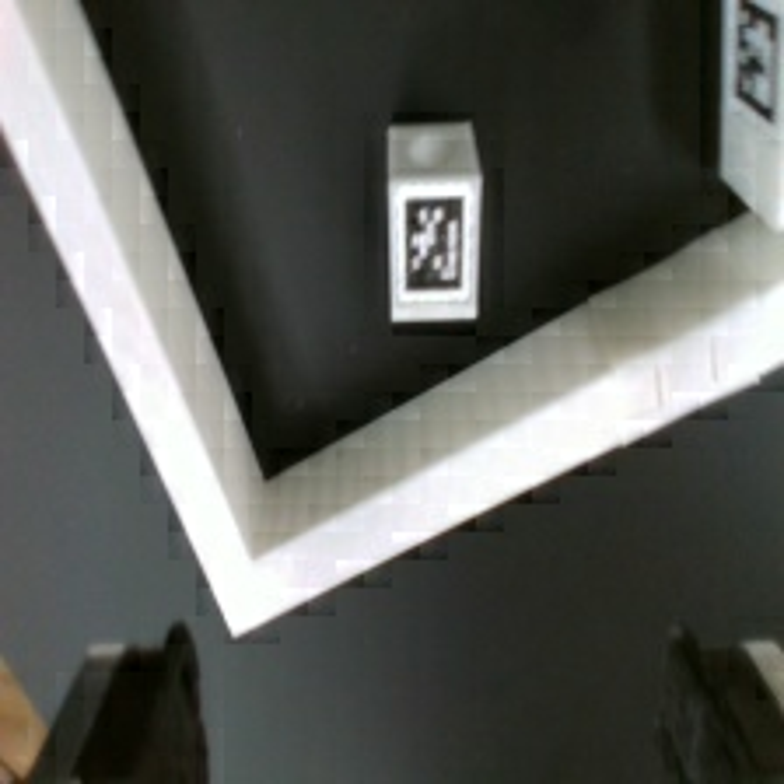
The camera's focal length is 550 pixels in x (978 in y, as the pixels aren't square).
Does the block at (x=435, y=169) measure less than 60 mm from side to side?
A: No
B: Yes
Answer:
B
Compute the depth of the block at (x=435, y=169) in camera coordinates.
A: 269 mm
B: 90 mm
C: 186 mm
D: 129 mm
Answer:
C
